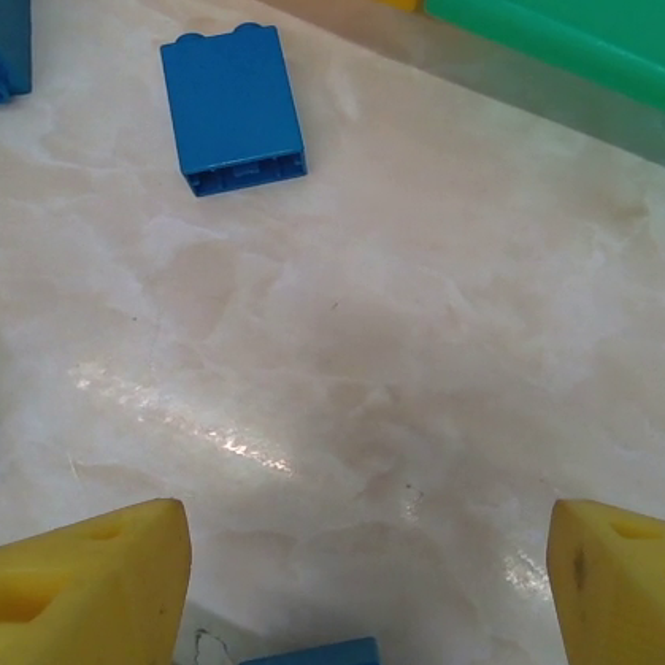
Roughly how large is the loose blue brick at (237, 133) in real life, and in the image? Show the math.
Real size: about 4.0 cm
Endpoints: (219, 35), (247, 187)
Size in the image = sqrt((247 - 219)^2 + (187 - 35)^2) = 155 px
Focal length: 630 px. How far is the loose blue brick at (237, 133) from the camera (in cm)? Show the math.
Depth = focal length * real size / size in the image = 630 * 4.0 / 155 = 16.3 cm
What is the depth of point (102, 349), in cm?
15.9
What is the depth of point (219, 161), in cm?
15.7
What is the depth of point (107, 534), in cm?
7.9
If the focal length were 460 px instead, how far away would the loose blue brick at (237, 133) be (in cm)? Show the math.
Depth = focal length * real size / size in the image = 460 * 4.0 / 155 = 11.9 cm
